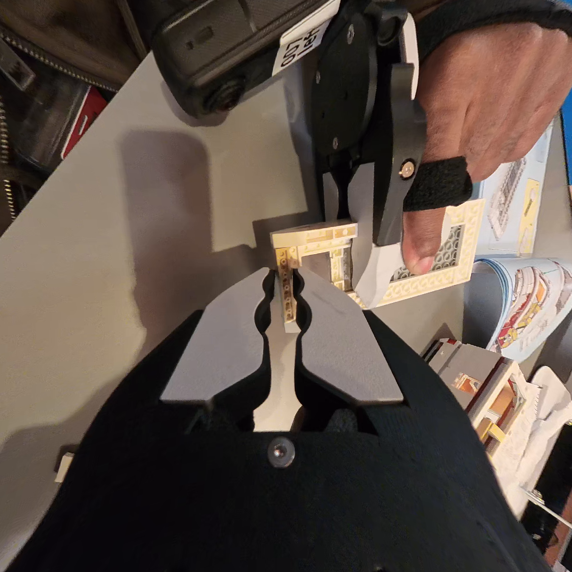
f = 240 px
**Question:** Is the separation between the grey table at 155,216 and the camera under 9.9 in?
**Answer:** Yes.

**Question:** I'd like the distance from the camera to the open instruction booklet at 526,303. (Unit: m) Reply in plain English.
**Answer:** The estimated depth of the open instruction booklet at 526,303 from the camera is 0.249 m.

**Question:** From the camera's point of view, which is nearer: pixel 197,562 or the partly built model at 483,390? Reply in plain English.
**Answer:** Between the partly built model at 483,390 and pixel 197,562, the nearer to the camera turns out to be pixel 197,562.

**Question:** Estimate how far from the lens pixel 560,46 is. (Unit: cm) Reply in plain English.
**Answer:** Pixel 560,46 is at a depth of 10.2 cm.

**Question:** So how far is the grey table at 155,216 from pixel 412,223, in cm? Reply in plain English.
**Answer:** The estimated distance from pixel 412,223 to the grey table at 155,216 is 15.1 cm.

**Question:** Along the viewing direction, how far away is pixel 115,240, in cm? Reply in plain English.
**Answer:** Pixel 115,240 appears at a camera distance of 14.4 cm.

